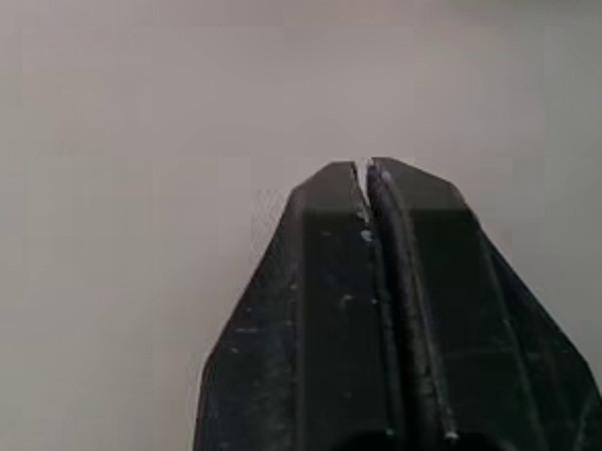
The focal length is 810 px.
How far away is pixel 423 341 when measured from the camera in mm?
65

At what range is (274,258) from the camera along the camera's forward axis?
0.077m

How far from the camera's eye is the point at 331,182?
8.5cm

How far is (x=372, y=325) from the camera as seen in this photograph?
6.7 centimetres

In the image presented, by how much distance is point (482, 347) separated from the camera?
6.4 centimetres

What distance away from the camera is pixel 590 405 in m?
0.064

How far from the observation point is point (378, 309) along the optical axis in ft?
0.226

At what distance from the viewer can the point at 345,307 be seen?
6.8 cm

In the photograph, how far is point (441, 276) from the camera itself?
0.069 m
